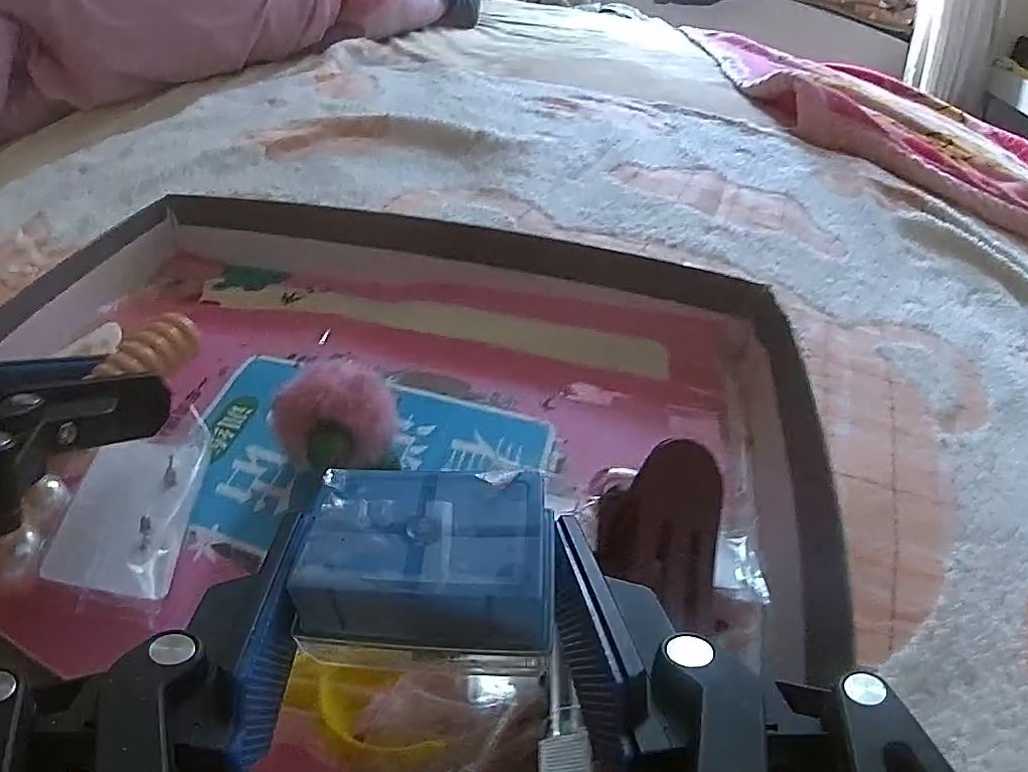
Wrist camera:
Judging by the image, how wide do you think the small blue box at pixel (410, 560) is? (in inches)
1.6in.
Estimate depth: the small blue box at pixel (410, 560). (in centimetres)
9.5cm.
